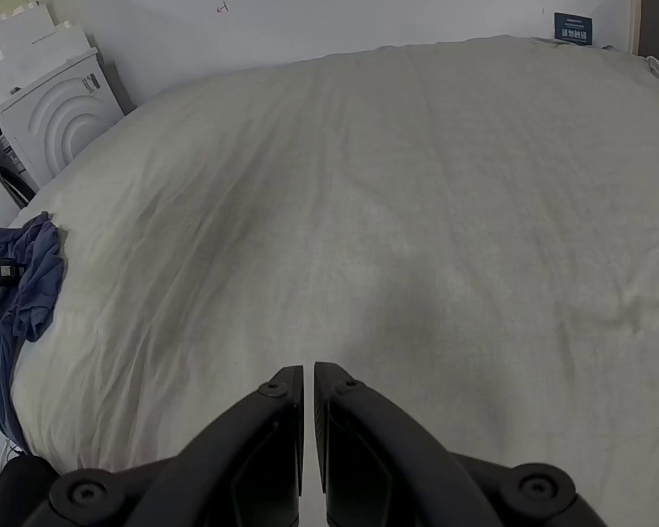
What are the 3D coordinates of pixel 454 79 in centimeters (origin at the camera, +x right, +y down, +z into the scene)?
(25.8, -36.2, 51.3)

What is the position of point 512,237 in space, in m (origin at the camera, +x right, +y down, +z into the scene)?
(0.172, -0.021, 0.257)

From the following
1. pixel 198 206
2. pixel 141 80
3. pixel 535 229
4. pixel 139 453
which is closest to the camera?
pixel 139 453

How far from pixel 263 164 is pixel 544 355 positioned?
39.9cm

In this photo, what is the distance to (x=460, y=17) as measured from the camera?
2.449ft

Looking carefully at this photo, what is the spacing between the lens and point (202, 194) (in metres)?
0.398

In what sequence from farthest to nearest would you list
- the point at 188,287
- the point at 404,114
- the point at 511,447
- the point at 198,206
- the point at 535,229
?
the point at 404,114 → the point at 198,206 → the point at 188,287 → the point at 535,229 → the point at 511,447

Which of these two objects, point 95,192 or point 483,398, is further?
point 95,192

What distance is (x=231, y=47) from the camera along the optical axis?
0.934 m

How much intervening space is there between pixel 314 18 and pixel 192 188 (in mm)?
847

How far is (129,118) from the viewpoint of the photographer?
85.9 centimetres

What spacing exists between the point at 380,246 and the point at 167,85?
1.333m

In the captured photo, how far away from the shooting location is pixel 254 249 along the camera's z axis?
311 mm

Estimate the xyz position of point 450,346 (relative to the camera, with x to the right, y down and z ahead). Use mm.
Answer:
(88, 62, 213)

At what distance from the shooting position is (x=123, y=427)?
0.208 meters

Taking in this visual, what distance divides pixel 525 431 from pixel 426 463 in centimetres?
16.8

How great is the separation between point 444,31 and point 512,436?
3.685 feet

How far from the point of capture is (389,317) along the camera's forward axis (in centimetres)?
23.7

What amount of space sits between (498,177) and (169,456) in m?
0.417

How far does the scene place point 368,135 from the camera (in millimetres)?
412

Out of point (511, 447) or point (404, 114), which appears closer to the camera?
point (511, 447)

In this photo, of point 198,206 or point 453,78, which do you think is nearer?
point 198,206

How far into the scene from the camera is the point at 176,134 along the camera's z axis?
589mm
